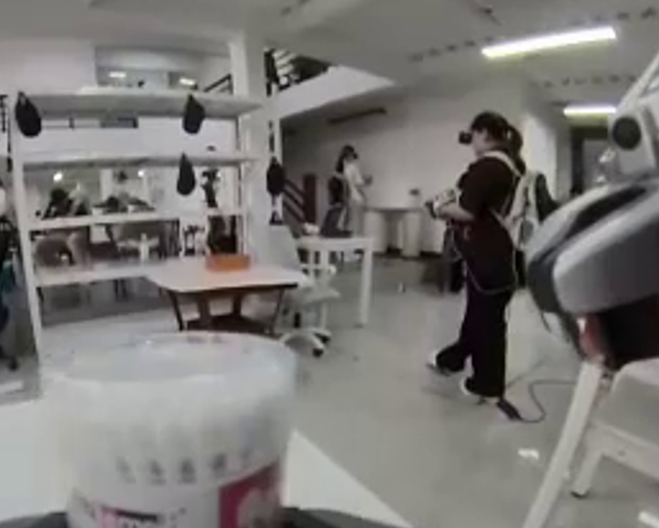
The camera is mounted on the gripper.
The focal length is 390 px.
estimated 3D distance, point (365, 360) to point (360, 429) (m): 0.92
point (393, 185) vs point (242, 55) farther: point (393, 185)
point-to-point distance point (242, 55)–point (162, 3) (m): 0.83
more distant: point (475, 526) or point (78, 280): point (78, 280)
true distance point (393, 185) to point (78, 280) (m): 5.34
point (162, 3) vs point (360, 429) nearer camera: point (360, 429)
